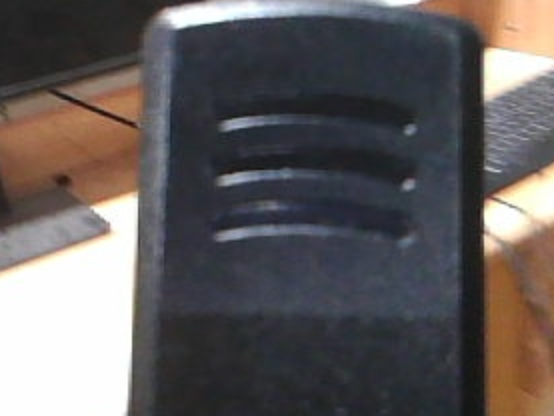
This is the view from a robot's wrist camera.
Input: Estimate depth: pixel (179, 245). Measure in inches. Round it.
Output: 4 in
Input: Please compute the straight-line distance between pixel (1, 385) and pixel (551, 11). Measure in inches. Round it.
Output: 37 in
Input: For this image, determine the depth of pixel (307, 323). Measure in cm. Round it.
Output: 9 cm
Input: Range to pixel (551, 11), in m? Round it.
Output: 1.37 m
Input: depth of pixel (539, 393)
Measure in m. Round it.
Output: 1.07 m
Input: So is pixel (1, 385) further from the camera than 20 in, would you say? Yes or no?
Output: yes
